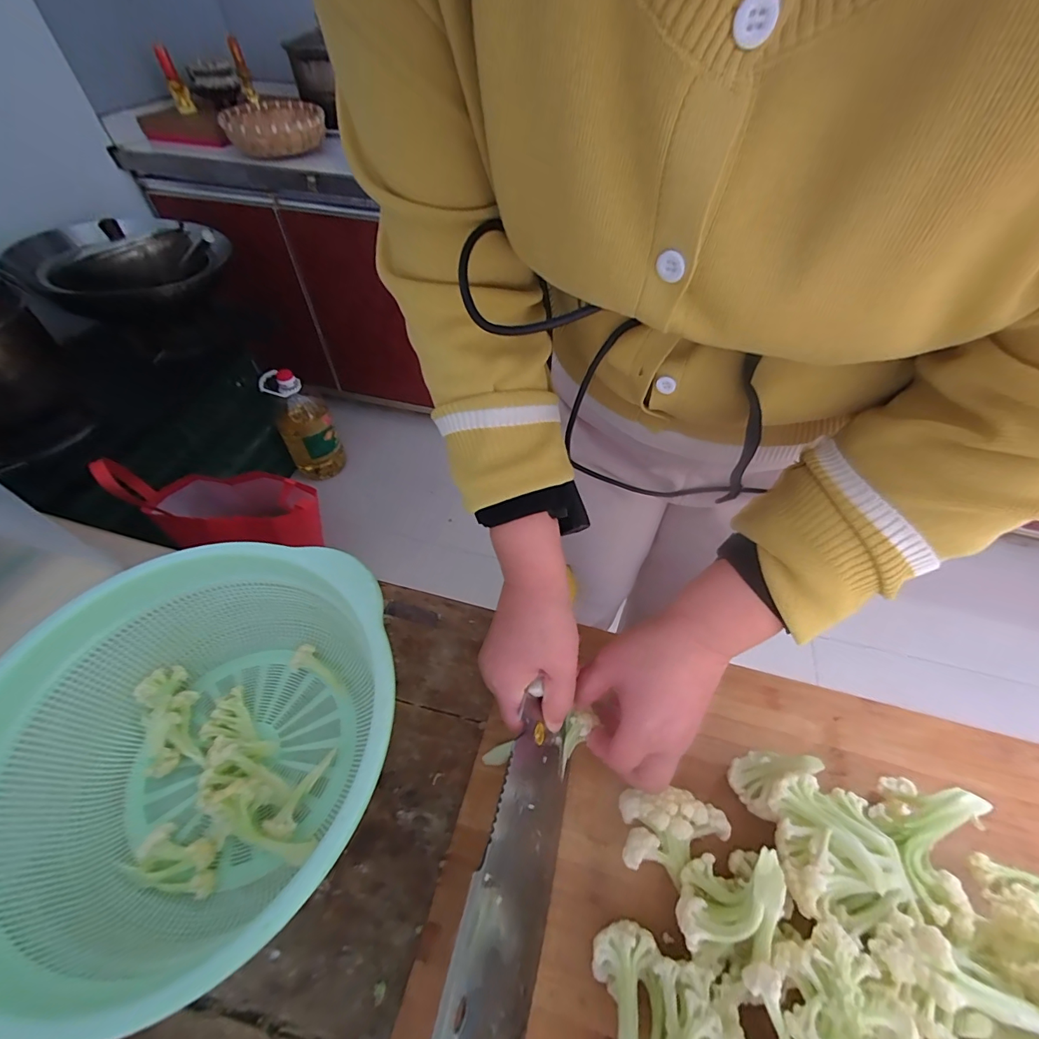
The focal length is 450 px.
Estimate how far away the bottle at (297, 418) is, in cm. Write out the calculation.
Endpoints: (279, 369), (332, 478)
Actual size ~ 36.9 cm
Size in pixels = sqrt((332 - 279)**2 + (478 - 369)**2) = 121 px
Depth = focal length * actual size / size in pixels = 450 * 36.9 / 121 = 137.2 cm
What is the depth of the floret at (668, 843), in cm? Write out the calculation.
Endpoints: (626, 837), (729, 836)
Actual size ~ 7.4 cm
Size in pixels = sqrt((729 - 626)**2 + (837 - 836)**2) = 103 px
Depth = focal length * actual size / size in pixels = 450 * 7.4 / 103 = 32.3 cm
